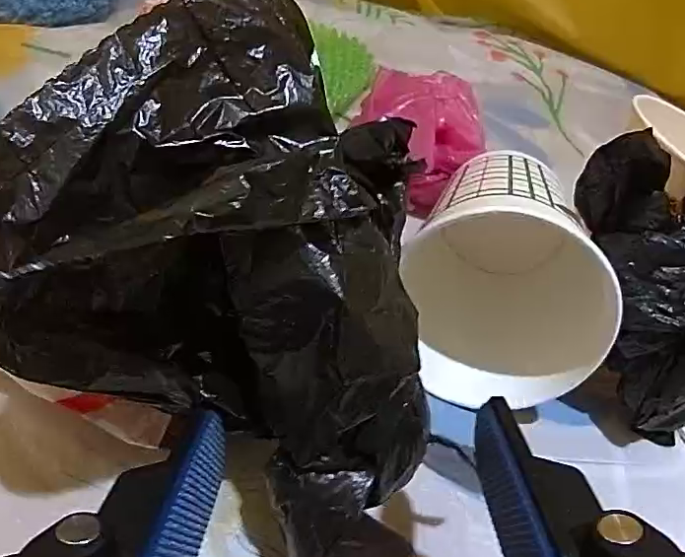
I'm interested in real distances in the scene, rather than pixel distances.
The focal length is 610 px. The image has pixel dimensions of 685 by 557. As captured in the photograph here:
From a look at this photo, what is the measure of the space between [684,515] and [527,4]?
38.4 centimetres

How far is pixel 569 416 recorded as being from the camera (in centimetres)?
19.4

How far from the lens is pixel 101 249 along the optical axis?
0.285ft

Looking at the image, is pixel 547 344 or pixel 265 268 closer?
pixel 265 268

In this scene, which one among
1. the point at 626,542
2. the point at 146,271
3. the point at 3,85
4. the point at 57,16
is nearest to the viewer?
the point at 626,542

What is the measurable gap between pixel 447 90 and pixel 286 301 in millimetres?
167

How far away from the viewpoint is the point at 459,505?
15.8 cm

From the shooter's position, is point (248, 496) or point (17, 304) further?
point (248, 496)

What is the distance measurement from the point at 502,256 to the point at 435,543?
8.0 cm

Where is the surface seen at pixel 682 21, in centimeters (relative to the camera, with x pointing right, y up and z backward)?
(25.7, 19.4, -37.1)

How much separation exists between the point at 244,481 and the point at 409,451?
4.9cm

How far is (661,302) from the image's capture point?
16.4cm

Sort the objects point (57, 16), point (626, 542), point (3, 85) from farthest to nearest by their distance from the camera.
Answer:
1. point (57, 16)
2. point (3, 85)
3. point (626, 542)

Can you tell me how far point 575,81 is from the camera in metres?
0.398

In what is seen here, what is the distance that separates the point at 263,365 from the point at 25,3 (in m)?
0.264

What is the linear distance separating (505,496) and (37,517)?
10.4 centimetres

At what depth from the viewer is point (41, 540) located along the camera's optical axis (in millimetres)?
71

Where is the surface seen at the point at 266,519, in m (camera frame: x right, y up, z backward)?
(-0.019, -0.060, -0.140)

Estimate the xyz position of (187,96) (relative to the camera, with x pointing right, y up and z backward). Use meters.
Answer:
(-0.025, 0.029, -0.091)

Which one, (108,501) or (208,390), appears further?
(208,390)

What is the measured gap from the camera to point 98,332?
101mm

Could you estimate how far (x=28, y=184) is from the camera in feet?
0.275

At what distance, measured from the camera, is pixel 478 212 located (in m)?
0.151
